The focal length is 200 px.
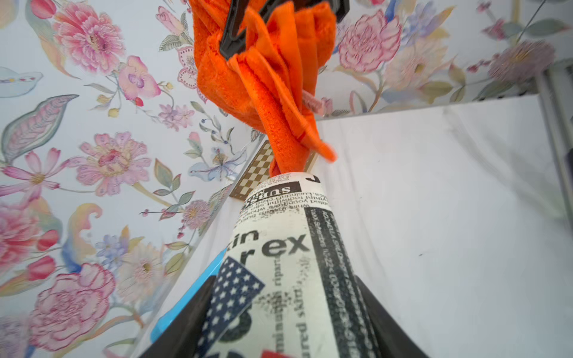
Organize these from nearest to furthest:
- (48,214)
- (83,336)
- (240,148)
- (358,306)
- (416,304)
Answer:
(358,306) → (416,304) → (48,214) → (83,336) → (240,148)

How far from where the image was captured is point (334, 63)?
595mm

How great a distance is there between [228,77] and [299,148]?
0.08m

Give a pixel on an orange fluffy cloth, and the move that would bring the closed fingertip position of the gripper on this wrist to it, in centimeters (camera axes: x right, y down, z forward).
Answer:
(263, 77), offset (-1.5, -11.7, 5.1)

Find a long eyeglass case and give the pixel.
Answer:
(287, 254)

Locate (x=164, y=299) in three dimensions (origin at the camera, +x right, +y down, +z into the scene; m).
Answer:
(-0.320, 0.314, 0.540)

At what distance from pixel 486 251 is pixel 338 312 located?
1.227 ft

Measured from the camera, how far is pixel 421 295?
0.30 meters

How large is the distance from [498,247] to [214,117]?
0.74 meters

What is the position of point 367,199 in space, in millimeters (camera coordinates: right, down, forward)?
(179, 49, 431)

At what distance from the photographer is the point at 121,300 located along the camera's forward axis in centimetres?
50.3

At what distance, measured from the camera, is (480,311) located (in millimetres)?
261

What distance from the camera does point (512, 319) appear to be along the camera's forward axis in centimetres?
24.6

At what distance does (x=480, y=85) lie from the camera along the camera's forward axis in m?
0.48

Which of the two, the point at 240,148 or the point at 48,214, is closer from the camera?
the point at 48,214

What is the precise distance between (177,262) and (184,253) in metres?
0.03

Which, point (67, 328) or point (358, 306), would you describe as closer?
point (358, 306)

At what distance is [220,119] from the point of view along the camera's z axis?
27.91 inches

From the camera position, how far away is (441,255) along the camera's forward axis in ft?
1.03
